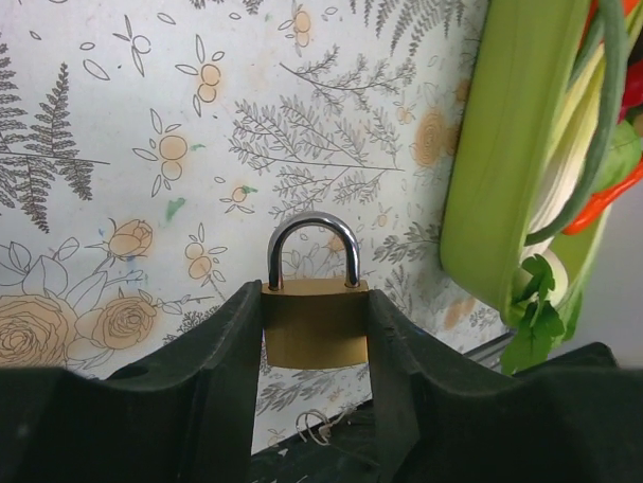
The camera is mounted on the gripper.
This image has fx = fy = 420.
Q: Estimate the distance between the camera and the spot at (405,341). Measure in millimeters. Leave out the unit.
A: 95
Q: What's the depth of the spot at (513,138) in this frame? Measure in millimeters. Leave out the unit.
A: 306
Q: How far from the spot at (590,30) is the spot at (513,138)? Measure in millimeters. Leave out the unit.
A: 82
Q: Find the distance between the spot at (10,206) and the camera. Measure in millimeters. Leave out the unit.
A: 145
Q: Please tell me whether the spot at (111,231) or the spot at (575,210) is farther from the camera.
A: spot at (575,210)
